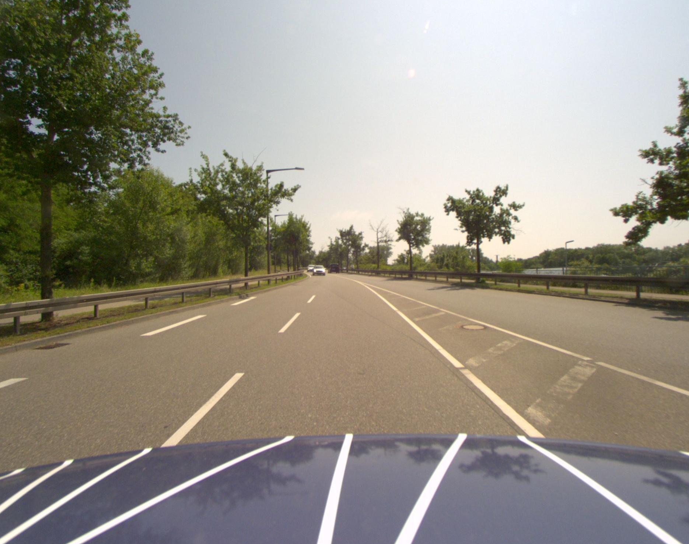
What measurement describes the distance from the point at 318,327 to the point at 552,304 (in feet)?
27.7

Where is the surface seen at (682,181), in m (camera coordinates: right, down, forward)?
(9.55, -2.57, 9.27)

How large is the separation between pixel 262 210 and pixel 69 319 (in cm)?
1257

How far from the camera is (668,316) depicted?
882 cm

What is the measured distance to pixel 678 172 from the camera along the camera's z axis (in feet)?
33.7

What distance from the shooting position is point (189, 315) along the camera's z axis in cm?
1192

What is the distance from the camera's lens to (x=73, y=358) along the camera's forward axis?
265 inches

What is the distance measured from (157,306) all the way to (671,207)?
59.5 feet

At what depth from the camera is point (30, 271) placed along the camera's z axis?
16.8 meters

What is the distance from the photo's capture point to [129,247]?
20.9m

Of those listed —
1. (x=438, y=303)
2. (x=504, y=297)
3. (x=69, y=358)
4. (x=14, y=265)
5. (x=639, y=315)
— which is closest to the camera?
(x=69, y=358)

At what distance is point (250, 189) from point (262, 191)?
1.45 m

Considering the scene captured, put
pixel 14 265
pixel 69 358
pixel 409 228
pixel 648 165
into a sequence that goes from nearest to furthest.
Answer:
1. pixel 69 358
2. pixel 648 165
3. pixel 14 265
4. pixel 409 228

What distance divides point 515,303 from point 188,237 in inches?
800

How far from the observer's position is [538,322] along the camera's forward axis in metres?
8.78

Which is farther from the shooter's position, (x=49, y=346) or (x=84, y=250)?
(x=84, y=250)

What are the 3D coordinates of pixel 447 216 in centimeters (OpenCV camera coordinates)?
(657, -355, 2118)

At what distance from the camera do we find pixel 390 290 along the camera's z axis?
19.4 m

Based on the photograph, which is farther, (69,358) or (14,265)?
(14,265)

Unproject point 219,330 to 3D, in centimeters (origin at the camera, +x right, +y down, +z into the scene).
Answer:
(-334, 156, 905)

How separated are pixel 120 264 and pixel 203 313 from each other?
10.4 metres

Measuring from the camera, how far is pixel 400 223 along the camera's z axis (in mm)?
32752

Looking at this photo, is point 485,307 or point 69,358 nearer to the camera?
point 69,358
